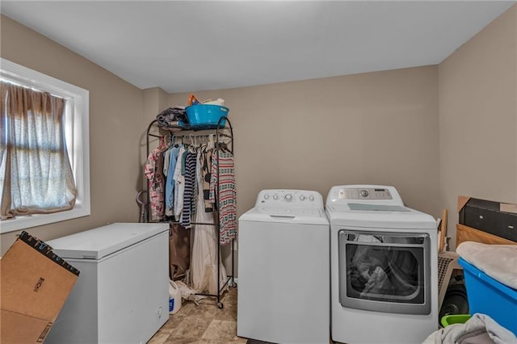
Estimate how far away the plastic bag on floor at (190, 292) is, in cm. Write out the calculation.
Opposite edges: (174, 281), (202, 299)
Actual size ≈ 33.8 cm
Size in pixels = √((202 − 174)² + (299 − 281)²) = 33 px
Focal length ≈ 230 px
Depth = focal length × actual size / size in pixels = 230 × 33.8 / 33 = 235.6 cm
